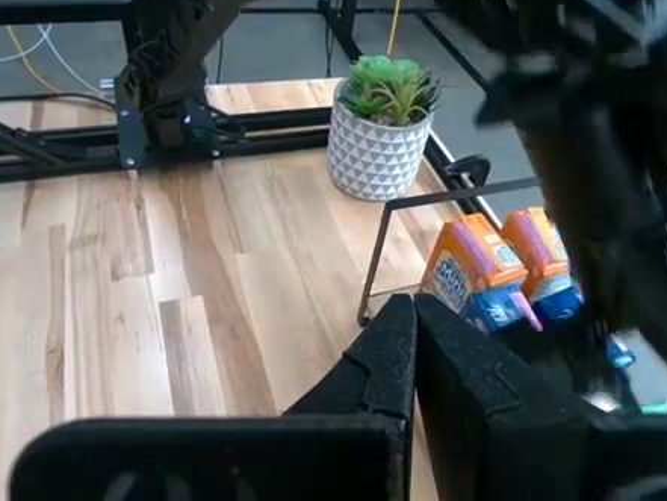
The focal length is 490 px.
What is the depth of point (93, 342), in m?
0.480
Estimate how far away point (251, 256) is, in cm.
58.7
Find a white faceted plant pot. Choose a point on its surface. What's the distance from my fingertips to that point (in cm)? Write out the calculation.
Where the fingertips would meet: pixel (417, 315), depth ≈ 10.9 cm
White faceted plant pot: pixel (372, 150), depth ≈ 62.0 cm
Forward = object depth − fingertip depth = 62.0 − 10.9 = 51.1 cm
Right of the fingertips ≈ -0.7 cm
Down from the fingertips ≈ -12.0 cm
Distance = √(forward² + right² + down²) = √(51.1² + (-0.7)² + (-12.0)²) = 52.5 cm
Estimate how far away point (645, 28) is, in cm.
18.7
